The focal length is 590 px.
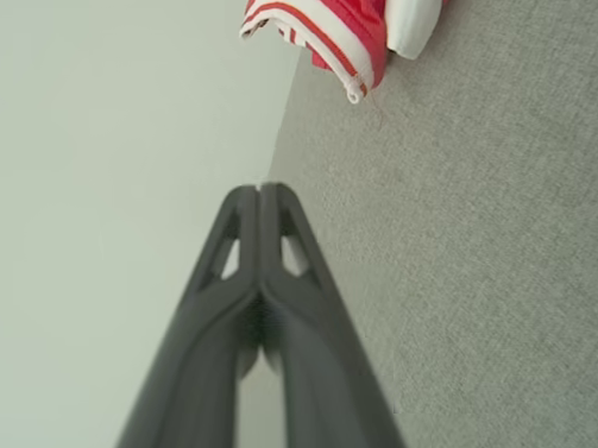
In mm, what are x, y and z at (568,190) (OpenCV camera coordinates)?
(76, -10, 174)

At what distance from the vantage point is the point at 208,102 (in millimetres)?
629

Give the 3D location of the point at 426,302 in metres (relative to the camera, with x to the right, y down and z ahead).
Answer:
(0.047, 0.029, 0.231)

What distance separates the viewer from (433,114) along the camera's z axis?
0.227 meters

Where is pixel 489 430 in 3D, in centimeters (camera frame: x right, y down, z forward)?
(6.1, 6.7, 20.6)

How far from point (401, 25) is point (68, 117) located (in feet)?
1.590

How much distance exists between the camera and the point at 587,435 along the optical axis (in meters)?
0.175

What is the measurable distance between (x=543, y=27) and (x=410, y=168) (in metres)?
0.078

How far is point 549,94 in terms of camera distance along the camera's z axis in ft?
0.582

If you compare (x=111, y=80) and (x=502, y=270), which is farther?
(x=111, y=80)

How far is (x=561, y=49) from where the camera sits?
173 mm

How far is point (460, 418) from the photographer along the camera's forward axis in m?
0.217

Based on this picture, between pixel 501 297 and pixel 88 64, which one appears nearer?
pixel 501 297

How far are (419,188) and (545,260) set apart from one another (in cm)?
6.4

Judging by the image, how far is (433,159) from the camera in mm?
227

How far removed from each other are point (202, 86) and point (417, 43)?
0.437 m

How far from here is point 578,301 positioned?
174mm

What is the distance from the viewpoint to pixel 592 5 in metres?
0.164

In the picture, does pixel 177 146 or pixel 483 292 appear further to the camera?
pixel 177 146

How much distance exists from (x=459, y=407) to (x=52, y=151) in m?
0.529

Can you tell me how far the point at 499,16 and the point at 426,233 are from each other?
83 mm
